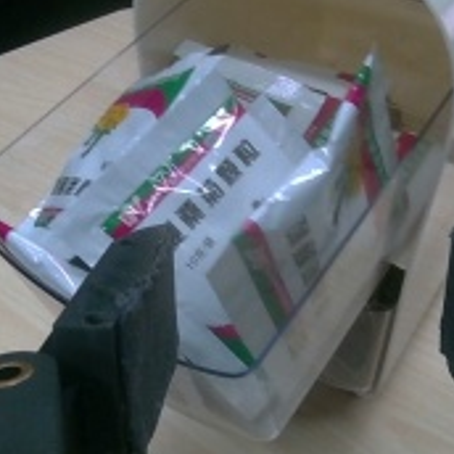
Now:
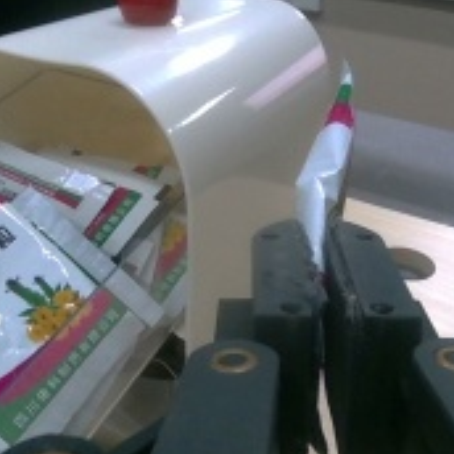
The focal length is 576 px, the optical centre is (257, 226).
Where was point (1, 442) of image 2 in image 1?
[257, 377]
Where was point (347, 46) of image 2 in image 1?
out of view
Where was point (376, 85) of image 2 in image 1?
out of view
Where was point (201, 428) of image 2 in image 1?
on the gripper
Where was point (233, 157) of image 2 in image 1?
out of view
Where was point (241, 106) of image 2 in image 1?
out of view
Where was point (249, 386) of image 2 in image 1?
on the gripper
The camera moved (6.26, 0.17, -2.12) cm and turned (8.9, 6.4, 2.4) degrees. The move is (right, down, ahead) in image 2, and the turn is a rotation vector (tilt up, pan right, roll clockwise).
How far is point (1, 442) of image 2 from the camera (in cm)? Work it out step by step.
Same point in image 1: (257, 377)
Lens distortion: small
With the camera's turn undone = (257, 377) rotated by (-8.9, -6.4, -2.4) degrees = (199, 480)
Disparity in x = 199 - 1 = 198 px
Pixels from centre = 199 - 257 = -58 px
Depth = (focal length * move right - pixels from centre * move ahead) / disparity = (576 * 6.26 - (-58) * (-2.12)) / 198 = (3605.76 - 122.96) / 198 = 3482.8 / 198 = 17.6 cm
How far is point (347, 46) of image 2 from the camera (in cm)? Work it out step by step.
Same point in image 1: out of view, so can't triangulate
Estimated depth ~ 156.8 cm
